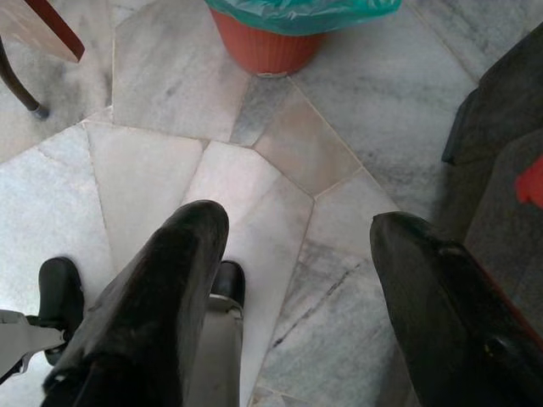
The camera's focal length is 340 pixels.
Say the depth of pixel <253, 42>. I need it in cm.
53.9 cm
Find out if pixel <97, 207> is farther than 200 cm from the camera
No
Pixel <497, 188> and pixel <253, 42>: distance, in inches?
15.9 in
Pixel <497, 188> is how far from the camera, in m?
0.404 m
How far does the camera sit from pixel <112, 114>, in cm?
66.1 cm
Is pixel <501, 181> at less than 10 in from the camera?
No
